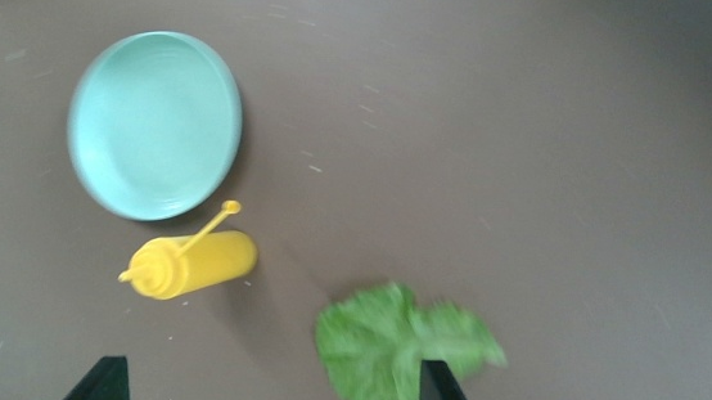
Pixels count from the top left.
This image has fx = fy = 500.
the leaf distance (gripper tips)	319 millimetres
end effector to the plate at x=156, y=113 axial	394 millimetres
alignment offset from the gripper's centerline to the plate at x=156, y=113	155 millimetres to the left / 98 millimetres up
